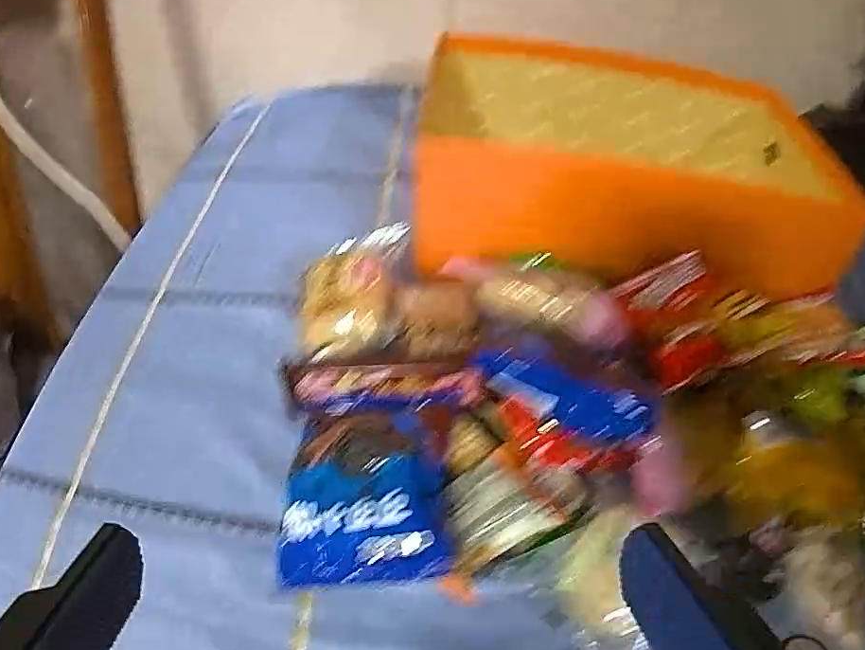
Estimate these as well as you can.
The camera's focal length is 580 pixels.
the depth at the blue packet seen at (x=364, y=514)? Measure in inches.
9.7 in or so.
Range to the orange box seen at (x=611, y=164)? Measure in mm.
About 301 mm.
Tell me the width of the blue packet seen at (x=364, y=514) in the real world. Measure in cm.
Probably around 7.0 cm.
